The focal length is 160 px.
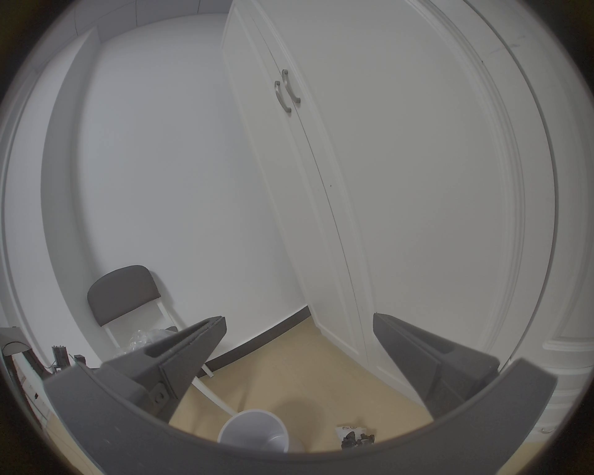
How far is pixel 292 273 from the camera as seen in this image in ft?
3.320

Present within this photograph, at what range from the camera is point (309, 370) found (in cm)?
66.2

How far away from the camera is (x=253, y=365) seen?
77.4 cm

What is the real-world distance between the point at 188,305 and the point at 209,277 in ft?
0.664

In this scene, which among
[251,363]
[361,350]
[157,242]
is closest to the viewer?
[361,350]

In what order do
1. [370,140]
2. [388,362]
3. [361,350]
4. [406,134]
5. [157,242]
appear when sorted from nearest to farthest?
[406,134] < [370,140] < [388,362] < [361,350] < [157,242]

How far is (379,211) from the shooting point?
0.265 meters

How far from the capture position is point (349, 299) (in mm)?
457

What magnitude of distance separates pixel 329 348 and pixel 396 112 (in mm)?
987

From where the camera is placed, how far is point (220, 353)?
2.607 ft

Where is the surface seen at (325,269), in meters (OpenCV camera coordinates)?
(0.094, 0.099, 0.511)

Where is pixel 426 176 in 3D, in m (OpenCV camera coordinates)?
(0.180, -0.086, 0.173)

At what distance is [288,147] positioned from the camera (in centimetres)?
41.6

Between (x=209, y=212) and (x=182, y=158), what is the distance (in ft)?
1.109

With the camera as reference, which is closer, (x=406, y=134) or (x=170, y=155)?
(x=406, y=134)

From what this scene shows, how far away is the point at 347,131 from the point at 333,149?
0.170 feet

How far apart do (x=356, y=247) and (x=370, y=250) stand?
3.9 centimetres

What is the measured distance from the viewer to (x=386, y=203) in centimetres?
24.8

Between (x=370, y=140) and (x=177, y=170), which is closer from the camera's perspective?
(x=370, y=140)

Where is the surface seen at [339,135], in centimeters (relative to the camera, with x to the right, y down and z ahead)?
(8.1, -19.6, 26.5)

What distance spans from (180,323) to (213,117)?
1.199 m

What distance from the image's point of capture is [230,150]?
2.627ft
